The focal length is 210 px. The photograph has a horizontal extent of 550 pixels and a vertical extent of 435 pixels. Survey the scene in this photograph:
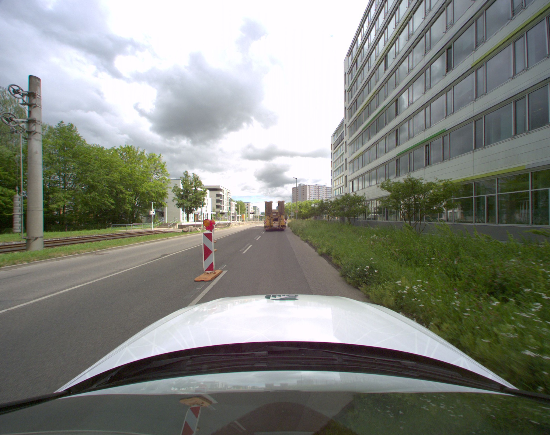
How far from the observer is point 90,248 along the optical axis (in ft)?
33.5

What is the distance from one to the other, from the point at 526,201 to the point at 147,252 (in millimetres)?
19363

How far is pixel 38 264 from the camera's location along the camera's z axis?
7.47 metres

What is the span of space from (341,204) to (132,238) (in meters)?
20.6

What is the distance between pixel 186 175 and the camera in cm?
5342

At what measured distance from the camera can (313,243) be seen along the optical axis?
33.7 feet

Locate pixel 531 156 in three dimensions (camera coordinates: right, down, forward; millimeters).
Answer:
(13014, -3018, 10594)

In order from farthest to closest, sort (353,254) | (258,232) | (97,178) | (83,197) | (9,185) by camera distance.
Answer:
(97,178) > (83,197) > (9,185) > (258,232) > (353,254)

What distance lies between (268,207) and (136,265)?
16631mm

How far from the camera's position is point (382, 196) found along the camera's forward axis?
11375 mm

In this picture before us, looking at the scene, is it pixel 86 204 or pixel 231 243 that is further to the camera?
pixel 86 204

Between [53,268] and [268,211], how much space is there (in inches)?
695

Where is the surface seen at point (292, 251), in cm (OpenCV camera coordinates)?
(62, 159, 941)

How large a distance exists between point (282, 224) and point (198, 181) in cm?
3863

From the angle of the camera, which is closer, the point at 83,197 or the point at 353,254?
the point at 353,254

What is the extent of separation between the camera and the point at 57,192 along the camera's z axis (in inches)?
1148

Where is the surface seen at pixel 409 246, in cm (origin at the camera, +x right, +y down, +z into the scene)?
(328, 75, 518)

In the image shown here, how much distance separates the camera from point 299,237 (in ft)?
50.5

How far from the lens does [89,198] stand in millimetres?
29837

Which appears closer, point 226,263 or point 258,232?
point 226,263

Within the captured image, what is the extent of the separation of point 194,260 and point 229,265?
6.35ft

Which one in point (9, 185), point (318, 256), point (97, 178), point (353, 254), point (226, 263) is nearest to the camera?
point (353, 254)

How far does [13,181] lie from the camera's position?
24728 mm
